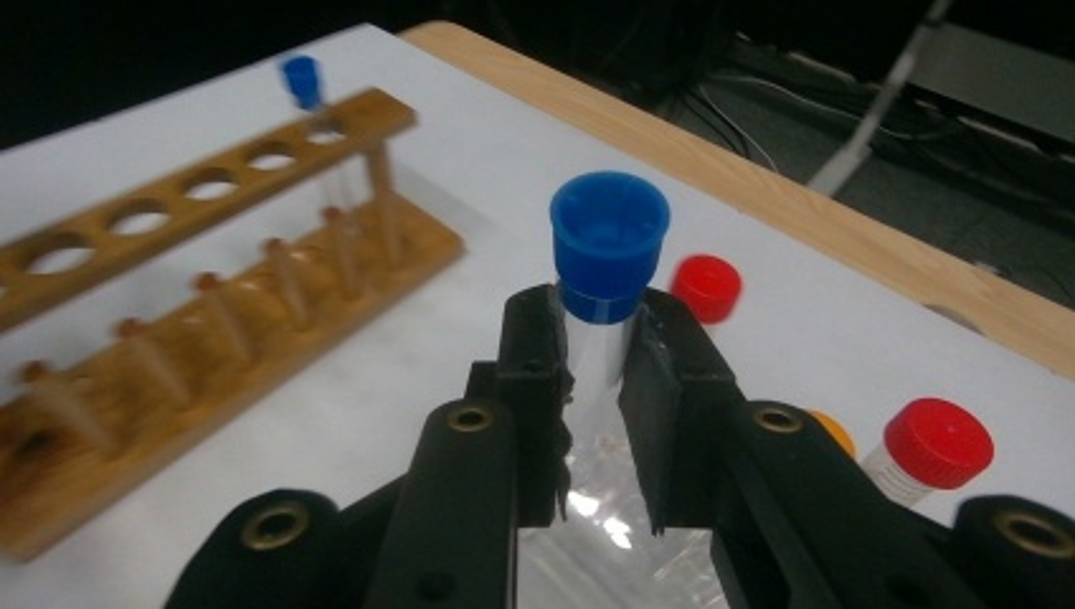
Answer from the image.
- Width of the blue cap located at column 609, row 209 please.
- 0.012 metres
